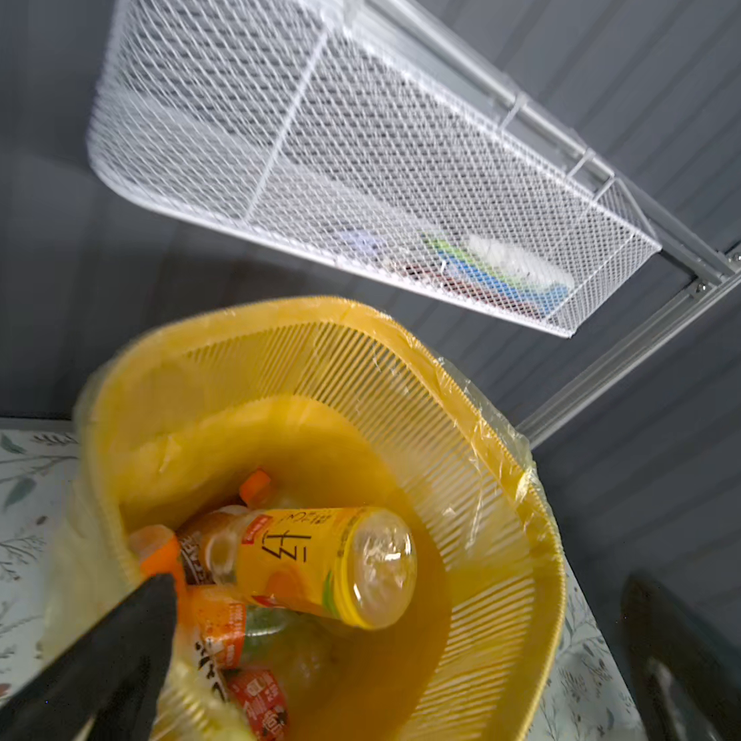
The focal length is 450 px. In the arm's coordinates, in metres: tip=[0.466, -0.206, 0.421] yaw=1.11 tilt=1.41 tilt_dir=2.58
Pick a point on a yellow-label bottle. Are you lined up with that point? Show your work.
Yellow-label bottle: pixel (323, 568)
Going straight down, the gripper lands at: (236, 729)
Error right in the picture ~ 0.062 m
Error up in the picture ~ 0.104 m
Picture right, in the arm's axes = (cos(yaw), sin(yaw)) = (cos(1.11), sin(1.11)) = (0.445, 0.896)
Picture up, in the arm's axes = (-sin(yaw), cos(yaw)) = (-0.896, 0.445)
Move = error right * picture right + error up * picture up = 0.062 * (0.445, 0.896) + 0.104 * (-0.896, 0.445) = (-0.066, 0.102) m
New position = tip + move = (0.466, -0.206) + (-0.066, 0.102) = (0.400, -0.104) m
Length of the move = sqrt((-0.066)**2 + 0.102**2) = 0.121 m
Lined up (within 0.02 m)? 0.121 >= 0.02, so no
